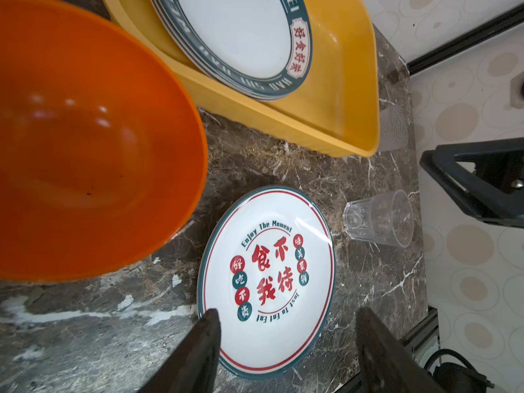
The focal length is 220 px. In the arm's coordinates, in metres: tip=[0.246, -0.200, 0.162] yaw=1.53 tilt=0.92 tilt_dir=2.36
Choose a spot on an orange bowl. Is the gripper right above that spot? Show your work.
Orange bowl: pixel (92, 143)
Going straight down, the gripper lands at: (176, 276)
Offset right in the picture ~ -0.069 m
Offset up in the picture ~ 0.089 m
Picture right, in the arm's axes = (cos(yaw), sin(yaw)) = (cos(1.53), sin(1.53)) = (0.041, 0.999)
Picture up, in the arm's axes = (-sin(yaw), cos(yaw)) = (-0.999, 0.041)
Move = offset right * picture right + offset up * picture up = -0.069 * (0.041, 0.999) + 0.089 * (-0.999, 0.041) = (-0.092, -0.065) m
Target = tip + move = (0.246, -0.200) + (-0.092, -0.065) = (0.154, -0.265) m
Length of the move = sqrt((-0.092)**2 + (-0.065)**2) = 0.113 m
Lined up (within 0.02 m)? 0.113 >= 0.02, so no
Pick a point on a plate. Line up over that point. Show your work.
Plate: pixel (267, 272)
Going straight down, the gripper lands at: (176, 276)
Offset right in the picture ~ 0.099 m
Offset up in the picture ~ -0.006 m
Picture right, in the arm's axes = (cos(yaw), sin(yaw)) = (cos(1.53), sin(1.53)) = (0.041, 0.999)
Picture up, in the arm's axes = (-sin(yaw), cos(yaw)) = (-0.999, 0.041)
Move = offset right * picture right + offset up * picture up = 0.099 * (0.041, 0.999) + (-0.006) * (-0.999, 0.041) = (0.010, 0.099) m
Target = tip + move = (0.246, -0.200) + (0.010, 0.099) = (0.256, -0.101) m
Length of the move = sqrt(0.010**2 + 0.099**2) = 0.100 m
Lined up before moving (within 0.02 m)? 0.100 >= 0.02, so no
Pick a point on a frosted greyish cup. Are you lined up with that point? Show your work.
Frosted greyish cup: pixel (378, 220)
Going straight down, the gripper lands at: (176, 276)
Offset right in the picture ~ 0.262 m
Offset up in the picture ~ 0.056 m
Picture right, in the arm's axes = (cos(yaw), sin(yaw)) = (cos(1.53), sin(1.53)) = (0.041, 0.999)
Picture up, in the arm's axes = (-sin(yaw), cos(yaw)) = (-0.999, 0.041)
Move = offset right * picture right + offset up * picture up = 0.262 * (0.041, 0.999) + 0.056 * (-0.999, 0.041) = (-0.045, 0.264) m
Target = tip + move = (0.246, -0.200) + (-0.045, 0.264) = (0.201, 0.064) m
Length of the move = sqrt((-0.045)**2 + 0.264**2) = 0.268 m
Lined up (within 0.02 m)? 0.268 >= 0.02, so no
